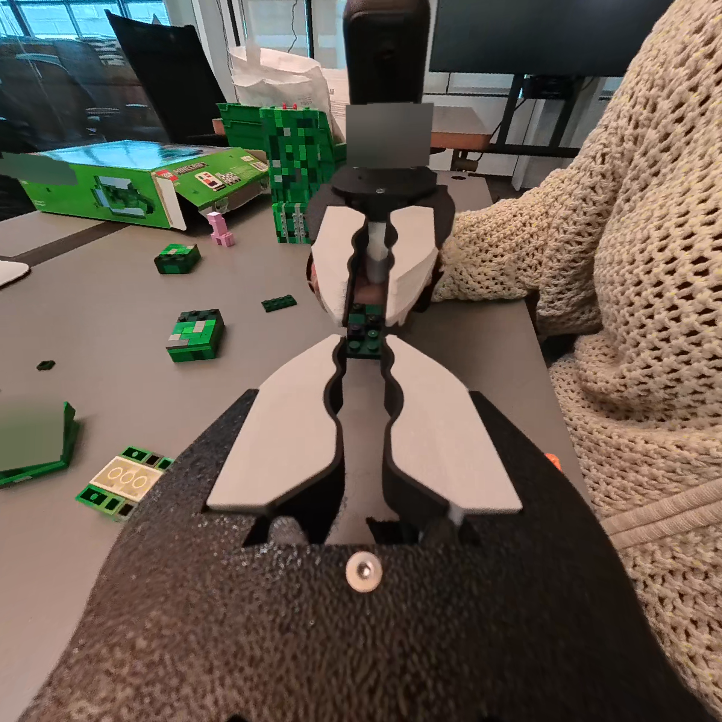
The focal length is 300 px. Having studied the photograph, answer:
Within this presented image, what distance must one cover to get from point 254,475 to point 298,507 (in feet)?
0.04

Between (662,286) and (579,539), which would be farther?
(662,286)

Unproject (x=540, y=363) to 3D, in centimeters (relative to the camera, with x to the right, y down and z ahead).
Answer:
(15.0, 0.2, 25.2)

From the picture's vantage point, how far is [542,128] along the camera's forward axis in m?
2.94

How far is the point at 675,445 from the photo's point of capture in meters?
0.15

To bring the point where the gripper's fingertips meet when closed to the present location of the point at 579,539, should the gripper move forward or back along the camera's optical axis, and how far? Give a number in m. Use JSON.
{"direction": "back", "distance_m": 0.086}

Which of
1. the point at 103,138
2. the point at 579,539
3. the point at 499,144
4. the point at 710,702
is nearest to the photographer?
the point at 579,539

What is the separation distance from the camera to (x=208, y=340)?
0.787 ft

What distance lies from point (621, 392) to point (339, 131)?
686mm

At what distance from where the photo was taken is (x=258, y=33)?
10.628 feet

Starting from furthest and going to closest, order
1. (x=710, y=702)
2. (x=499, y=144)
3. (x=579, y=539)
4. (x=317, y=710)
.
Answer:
(x=499, y=144) → (x=710, y=702) → (x=579, y=539) → (x=317, y=710)

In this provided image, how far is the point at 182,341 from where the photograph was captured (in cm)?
23.9

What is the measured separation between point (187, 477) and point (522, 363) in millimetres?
253

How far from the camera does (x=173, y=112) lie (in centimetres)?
113.9

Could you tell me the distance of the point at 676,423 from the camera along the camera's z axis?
0.544 feet

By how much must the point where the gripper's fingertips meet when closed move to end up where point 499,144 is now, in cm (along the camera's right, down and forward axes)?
(108.1, -168.2, 222.7)

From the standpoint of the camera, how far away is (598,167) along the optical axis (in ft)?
0.73

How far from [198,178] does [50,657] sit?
0.51 meters

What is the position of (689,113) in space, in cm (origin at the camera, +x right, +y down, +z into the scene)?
(17.5, -13.2, 16.1)

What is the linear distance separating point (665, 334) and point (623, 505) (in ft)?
0.33

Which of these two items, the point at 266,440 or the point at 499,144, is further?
the point at 499,144

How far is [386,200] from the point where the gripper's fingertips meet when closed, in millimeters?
110

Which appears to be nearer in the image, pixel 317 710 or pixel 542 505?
pixel 317 710

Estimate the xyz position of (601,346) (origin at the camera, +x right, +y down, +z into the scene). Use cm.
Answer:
(19.2, -1.2, 24.2)

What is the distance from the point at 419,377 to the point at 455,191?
0.68 m

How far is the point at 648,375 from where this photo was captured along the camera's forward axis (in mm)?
169

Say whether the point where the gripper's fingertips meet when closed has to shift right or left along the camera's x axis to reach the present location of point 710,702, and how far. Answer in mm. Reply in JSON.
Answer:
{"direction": "right", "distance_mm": 172}
